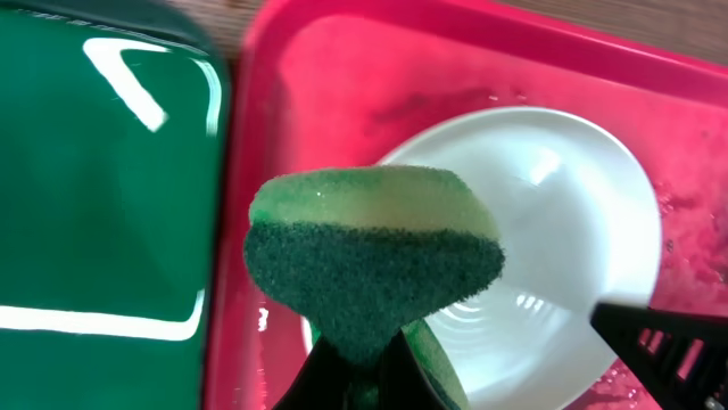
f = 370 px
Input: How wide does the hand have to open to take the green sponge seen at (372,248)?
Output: ~1.7 inches
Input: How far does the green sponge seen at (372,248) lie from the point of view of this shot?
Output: ~2.7 inches
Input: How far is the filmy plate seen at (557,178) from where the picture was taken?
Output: ~7.6 inches
